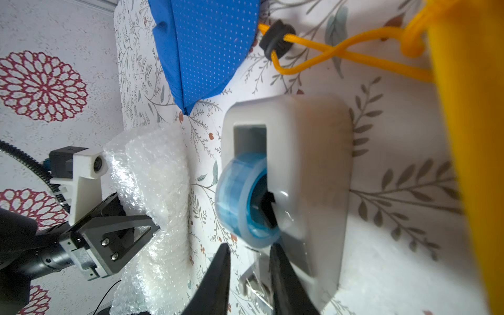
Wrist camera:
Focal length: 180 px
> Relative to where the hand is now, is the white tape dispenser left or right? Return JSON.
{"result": "right"}
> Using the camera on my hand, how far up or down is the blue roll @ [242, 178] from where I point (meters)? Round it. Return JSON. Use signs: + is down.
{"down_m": -0.04}
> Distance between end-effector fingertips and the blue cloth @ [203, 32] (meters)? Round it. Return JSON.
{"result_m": 0.15}
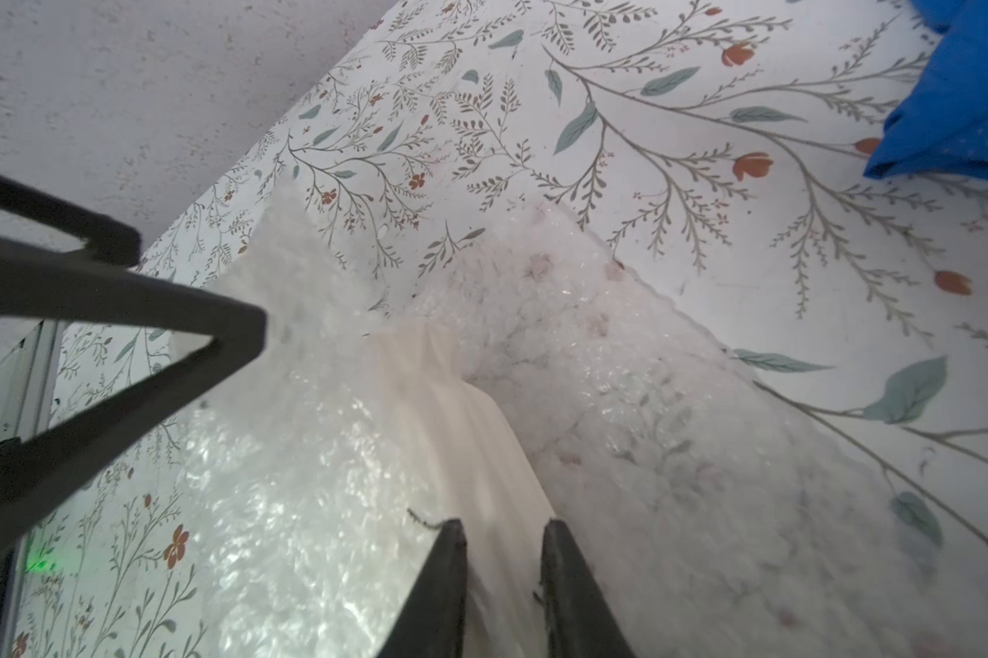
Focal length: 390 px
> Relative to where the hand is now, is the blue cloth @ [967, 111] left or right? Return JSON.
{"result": "right"}
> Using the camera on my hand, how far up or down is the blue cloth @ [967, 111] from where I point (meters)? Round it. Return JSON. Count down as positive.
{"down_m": -0.09}
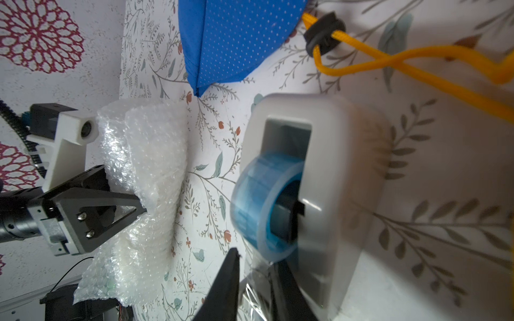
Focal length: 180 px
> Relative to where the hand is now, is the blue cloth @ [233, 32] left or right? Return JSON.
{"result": "left"}
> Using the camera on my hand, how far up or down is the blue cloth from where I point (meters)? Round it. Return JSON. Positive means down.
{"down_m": -0.11}
